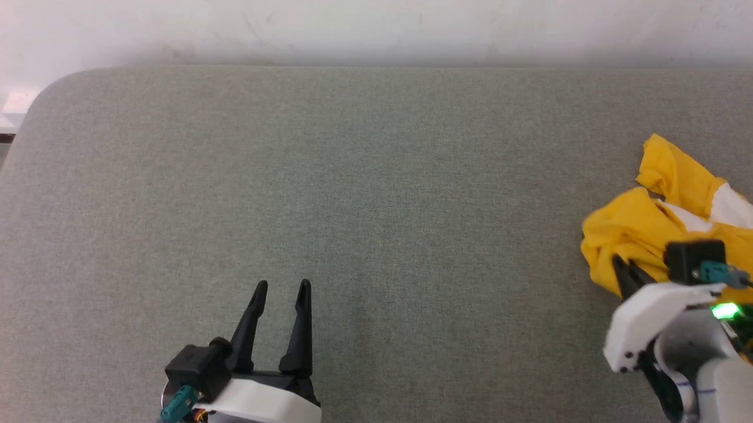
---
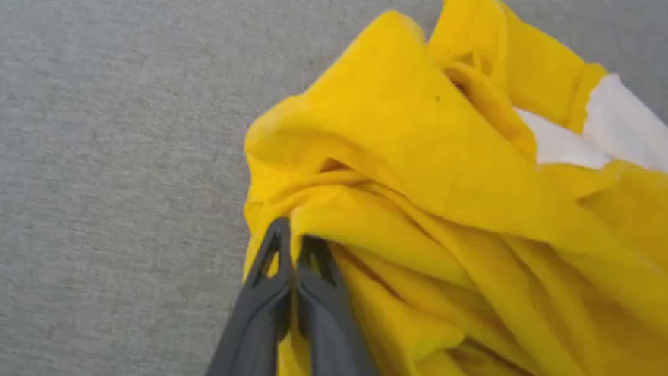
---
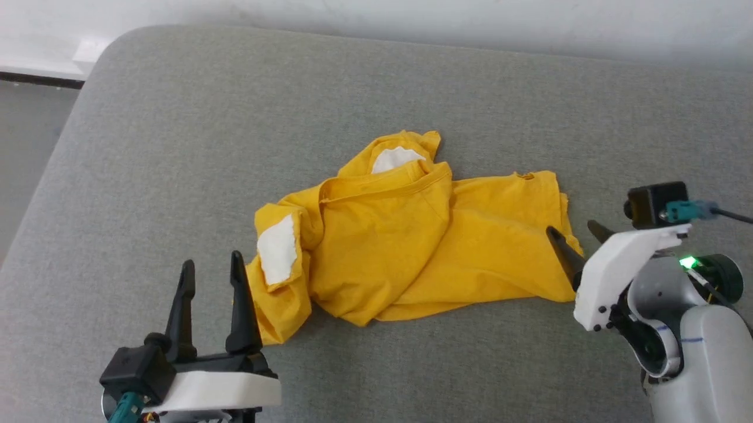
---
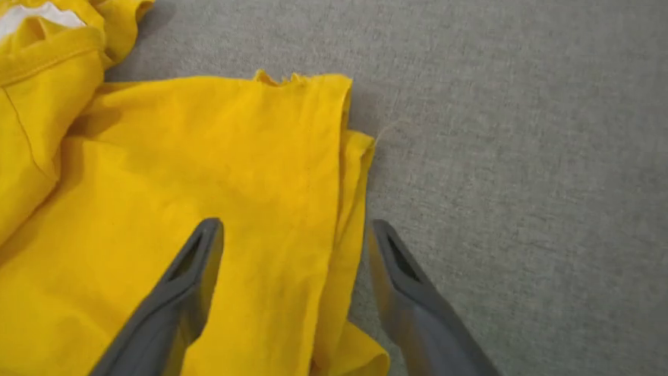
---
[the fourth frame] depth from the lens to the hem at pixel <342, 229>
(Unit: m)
0.145 metres
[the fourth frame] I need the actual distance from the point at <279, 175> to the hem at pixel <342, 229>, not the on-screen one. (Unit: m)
0.033 metres
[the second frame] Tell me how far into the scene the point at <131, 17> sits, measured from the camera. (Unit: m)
0.204 metres
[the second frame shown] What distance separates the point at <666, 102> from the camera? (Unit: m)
0.230 metres
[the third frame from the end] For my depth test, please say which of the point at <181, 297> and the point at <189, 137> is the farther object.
The point at <189, 137>
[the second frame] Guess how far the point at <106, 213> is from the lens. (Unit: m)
0.149 metres
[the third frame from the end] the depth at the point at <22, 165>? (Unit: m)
0.152 metres
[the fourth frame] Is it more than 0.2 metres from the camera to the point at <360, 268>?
No
